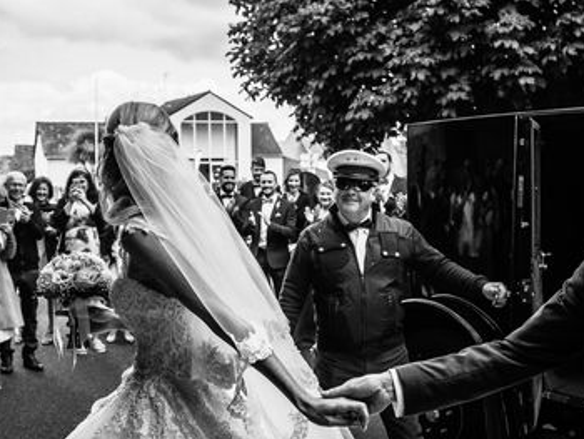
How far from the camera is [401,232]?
4.72 m

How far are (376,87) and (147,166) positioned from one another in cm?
1119

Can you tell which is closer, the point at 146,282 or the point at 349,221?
the point at 146,282

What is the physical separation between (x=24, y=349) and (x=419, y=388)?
7.40 metres

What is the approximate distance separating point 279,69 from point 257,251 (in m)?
4.79

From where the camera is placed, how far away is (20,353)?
988cm

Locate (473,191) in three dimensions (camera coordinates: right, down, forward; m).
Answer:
(1.17, -0.18, 5.07)

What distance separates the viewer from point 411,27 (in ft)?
43.0

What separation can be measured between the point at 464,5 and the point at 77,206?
7.12 meters

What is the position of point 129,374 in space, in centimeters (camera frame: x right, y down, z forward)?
(-66, 62, 301)

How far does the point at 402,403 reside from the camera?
2393 millimetres

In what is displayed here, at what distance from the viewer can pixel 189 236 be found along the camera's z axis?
9.49ft

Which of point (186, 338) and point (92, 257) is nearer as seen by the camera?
point (186, 338)

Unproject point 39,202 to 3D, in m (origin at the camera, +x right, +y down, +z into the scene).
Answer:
(-3.21, -0.21, 9.58)

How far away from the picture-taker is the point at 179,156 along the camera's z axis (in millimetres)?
3019

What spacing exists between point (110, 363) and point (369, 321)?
17.2ft

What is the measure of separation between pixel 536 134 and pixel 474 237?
2.64ft

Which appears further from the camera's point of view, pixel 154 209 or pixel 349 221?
pixel 349 221

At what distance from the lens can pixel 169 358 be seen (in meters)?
2.87

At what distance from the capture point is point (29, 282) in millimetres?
8740

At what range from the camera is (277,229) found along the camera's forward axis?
11005mm

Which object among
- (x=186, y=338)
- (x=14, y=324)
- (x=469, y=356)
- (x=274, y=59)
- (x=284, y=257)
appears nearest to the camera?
(x=469, y=356)

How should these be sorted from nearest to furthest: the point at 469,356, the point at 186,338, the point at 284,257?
the point at 469,356 < the point at 186,338 < the point at 284,257
